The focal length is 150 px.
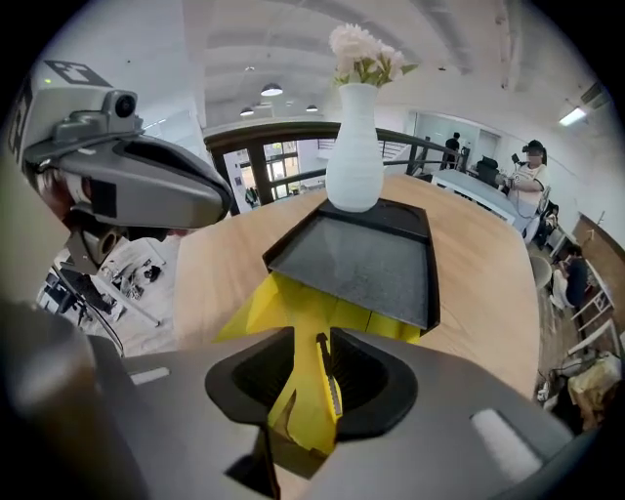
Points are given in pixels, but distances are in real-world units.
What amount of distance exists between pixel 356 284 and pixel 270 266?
0.363ft

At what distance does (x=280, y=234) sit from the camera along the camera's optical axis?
0.355 metres

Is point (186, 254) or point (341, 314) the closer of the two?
point (341, 314)

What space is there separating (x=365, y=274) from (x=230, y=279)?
0.236m

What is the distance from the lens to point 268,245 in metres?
0.327

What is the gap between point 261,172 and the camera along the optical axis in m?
0.556

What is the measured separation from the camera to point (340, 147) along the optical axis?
196 mm

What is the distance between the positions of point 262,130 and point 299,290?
59.6 centimetres

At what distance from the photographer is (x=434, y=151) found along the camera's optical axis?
412.0 cm

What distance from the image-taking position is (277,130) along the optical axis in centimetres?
47.6

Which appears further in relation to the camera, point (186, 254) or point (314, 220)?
point (186, 254)

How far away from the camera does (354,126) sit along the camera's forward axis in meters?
0.170

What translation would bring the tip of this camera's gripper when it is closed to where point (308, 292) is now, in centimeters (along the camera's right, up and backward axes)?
(0.1, -0.7, -11.3)

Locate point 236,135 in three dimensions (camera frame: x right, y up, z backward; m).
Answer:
(-0.268, 0.422, -0.411)

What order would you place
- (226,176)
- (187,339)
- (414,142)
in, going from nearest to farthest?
1. (187,339)
2. (226,176)
3. (414,142)

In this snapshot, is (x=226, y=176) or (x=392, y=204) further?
(x=226, y=176)

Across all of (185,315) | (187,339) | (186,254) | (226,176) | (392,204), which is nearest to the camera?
(187,339)

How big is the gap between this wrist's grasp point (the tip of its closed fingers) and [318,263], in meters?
0.093

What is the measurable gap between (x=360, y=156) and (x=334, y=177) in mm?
53

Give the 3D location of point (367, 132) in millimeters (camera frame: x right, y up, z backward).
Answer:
(81, 175, -171)

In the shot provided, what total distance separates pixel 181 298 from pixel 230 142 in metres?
0.518

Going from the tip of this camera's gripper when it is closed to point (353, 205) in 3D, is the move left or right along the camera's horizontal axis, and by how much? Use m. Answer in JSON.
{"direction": "right", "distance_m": 0.076}

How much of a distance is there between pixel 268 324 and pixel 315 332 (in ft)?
0.214

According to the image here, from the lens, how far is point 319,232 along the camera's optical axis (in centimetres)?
23.5

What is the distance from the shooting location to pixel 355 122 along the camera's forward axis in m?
0.166

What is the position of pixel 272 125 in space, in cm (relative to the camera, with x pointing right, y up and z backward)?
(-15.4, 50.5, -46.6)

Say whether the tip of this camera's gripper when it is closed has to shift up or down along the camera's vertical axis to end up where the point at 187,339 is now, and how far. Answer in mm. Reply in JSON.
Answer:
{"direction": "down", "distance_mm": 81}
